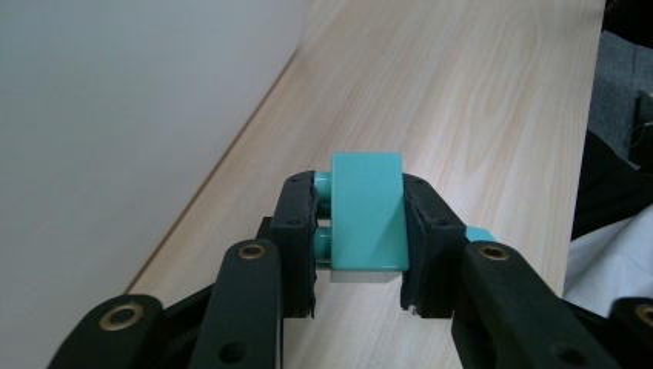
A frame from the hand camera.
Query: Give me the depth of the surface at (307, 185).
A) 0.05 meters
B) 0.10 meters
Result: B) 0.10 meters
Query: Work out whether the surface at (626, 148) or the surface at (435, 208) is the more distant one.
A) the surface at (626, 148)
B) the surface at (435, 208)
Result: A) the surface at (626, 148)
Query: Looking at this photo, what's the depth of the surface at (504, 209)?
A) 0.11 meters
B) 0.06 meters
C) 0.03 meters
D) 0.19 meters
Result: D) 0.19 meters
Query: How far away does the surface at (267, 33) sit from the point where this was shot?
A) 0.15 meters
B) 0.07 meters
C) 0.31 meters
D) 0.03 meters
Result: A) 0.15 meters
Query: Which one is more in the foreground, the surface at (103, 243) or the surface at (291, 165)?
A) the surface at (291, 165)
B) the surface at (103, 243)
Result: B) the surface at (103, 243)
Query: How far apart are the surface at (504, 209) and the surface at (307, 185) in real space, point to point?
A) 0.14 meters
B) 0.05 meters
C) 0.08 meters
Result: A) 0.14 meters
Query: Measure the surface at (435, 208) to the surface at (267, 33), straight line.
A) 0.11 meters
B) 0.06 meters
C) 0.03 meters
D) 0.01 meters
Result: A) 0.11 meters
